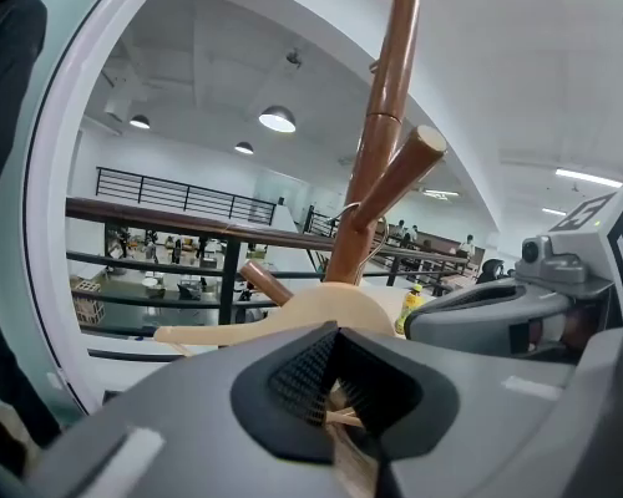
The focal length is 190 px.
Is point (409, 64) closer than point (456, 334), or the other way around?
point (456, 334)

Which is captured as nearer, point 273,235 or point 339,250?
point 339,250

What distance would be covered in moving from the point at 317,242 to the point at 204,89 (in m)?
5.452

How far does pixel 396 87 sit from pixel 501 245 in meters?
8.108

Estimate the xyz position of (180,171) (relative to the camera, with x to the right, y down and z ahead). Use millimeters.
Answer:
(-4356, -2430, 5307)

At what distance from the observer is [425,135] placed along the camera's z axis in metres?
0.060

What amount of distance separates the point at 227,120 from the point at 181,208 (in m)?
3.246

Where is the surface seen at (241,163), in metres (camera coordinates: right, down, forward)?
(-2.595, -3.017, 6.266)

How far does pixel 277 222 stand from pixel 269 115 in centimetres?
502.7

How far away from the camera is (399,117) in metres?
0.126

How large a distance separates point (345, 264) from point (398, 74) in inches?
7.04

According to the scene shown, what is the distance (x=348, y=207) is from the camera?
0.147m

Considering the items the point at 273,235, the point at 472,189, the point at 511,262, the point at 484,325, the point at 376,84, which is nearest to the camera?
the point at 484,325

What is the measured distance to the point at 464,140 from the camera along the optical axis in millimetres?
1705

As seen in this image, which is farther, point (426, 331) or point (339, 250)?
point (339, 250)

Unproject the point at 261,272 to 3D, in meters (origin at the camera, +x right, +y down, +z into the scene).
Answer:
(-0.048, 0.022, 0.178)

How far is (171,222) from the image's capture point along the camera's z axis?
71.3 centimetres

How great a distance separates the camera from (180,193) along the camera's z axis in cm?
559.9

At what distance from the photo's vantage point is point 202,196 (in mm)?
6021

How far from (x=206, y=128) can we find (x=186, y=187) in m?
2.003

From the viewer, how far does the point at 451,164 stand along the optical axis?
1943 mm

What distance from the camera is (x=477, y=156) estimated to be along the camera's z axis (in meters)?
2.097

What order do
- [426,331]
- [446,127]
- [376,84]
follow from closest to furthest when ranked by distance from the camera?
[426,331], [376,84], [446,127]
